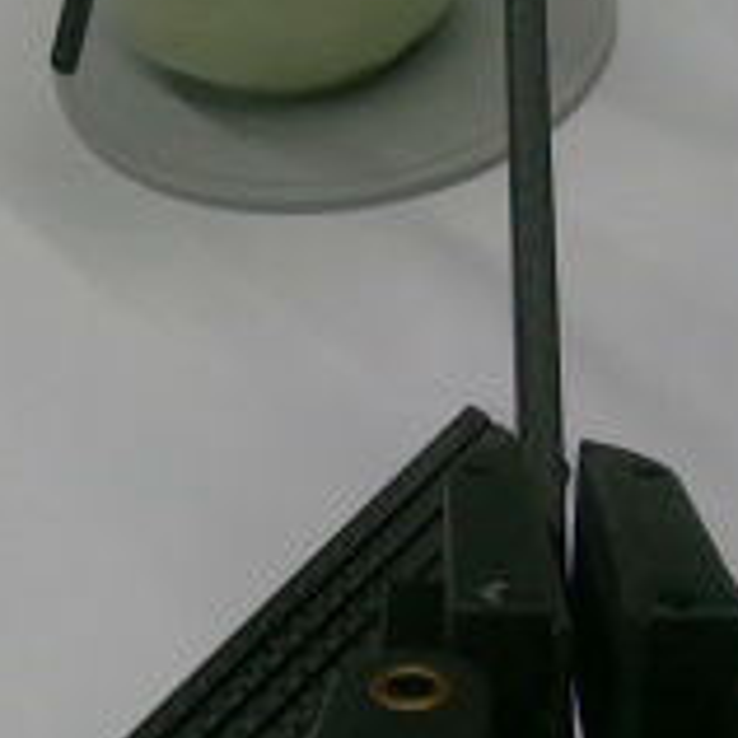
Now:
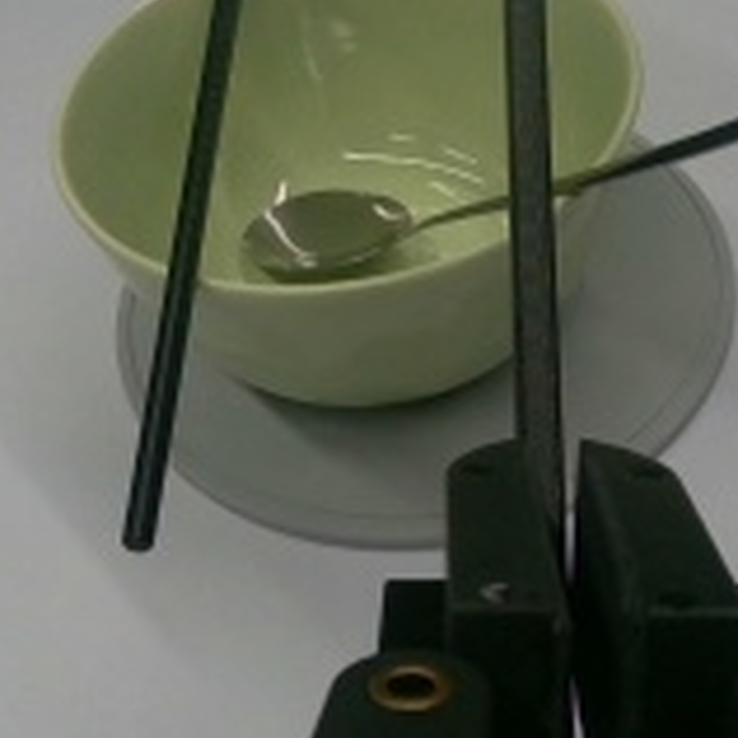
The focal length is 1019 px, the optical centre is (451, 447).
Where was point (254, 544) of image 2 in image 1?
[180, 214]
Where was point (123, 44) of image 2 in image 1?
out of view
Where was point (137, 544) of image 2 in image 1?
[61, 78]
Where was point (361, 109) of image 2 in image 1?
out of view
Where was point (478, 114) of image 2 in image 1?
out of view
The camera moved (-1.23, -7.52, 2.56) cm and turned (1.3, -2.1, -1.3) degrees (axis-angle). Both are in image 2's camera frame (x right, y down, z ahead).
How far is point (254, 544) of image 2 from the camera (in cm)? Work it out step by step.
Match in image 1: (180, 214)
Lens distortion: small
With the camera's turn undone = (180, 214) rotated by (-1.3, 2.1, 1.3) degrees = (226, 235)
Parallax in y = 235 - 544 = -309 px
Pixels from centre = 235 - 447 = -212 px
Depth = (focal length * move down - pixels from centre * move ahead) / parallax = (1019 * (-7.52) - (-212) * 2.56) / (-309) = (-7662.88 - (-542.72)) / (-309) = -7120.16 / (-309) = 23.0 cm
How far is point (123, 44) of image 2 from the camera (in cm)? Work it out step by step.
Match in image 1: out of view, so can't triangulate
Depth by eye ≈ 23.0 cm
